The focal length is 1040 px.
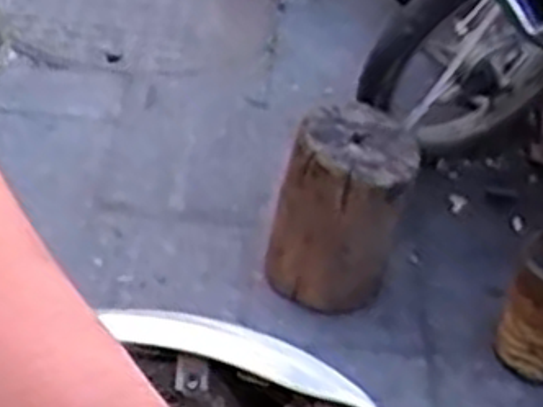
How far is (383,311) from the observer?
182.0 centimetres

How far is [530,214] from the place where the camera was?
209.3 centimetres

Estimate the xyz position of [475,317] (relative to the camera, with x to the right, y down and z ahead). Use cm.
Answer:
(36.2, 20.4, 182.1)

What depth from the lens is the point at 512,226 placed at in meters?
2.097

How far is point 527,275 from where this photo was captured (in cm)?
164.1

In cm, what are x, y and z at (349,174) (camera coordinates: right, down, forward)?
(12.2, -4.6, 161.4)

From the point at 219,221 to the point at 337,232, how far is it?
0.417 m

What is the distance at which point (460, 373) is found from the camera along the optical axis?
1.734 m

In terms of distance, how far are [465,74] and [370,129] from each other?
1.539ft

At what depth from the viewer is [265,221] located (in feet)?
6.508

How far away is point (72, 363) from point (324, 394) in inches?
14.02

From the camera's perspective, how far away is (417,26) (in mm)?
1889

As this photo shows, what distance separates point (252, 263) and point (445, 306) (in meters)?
0.369

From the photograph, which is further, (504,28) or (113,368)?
(504,28)

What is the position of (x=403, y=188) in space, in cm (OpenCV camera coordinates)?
(20.9, -2.3, 163.2)

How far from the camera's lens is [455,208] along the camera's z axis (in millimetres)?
2130

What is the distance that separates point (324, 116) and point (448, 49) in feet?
1.526

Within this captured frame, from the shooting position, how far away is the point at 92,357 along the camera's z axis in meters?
0.260

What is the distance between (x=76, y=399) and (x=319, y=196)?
1.403 metres
